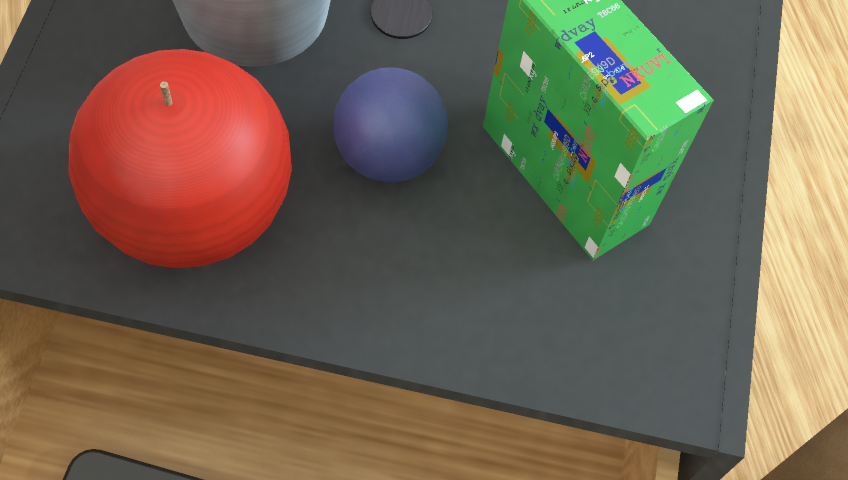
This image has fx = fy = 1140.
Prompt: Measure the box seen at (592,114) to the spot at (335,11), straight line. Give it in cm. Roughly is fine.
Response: roughly 15 centimetres

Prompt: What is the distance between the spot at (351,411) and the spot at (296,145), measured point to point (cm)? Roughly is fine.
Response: It's about 13 centimetres.

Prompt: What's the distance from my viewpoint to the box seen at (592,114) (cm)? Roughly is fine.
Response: Looks like 37 centimetres.

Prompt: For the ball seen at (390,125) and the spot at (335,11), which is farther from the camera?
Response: The spot at (335,11) is further away.

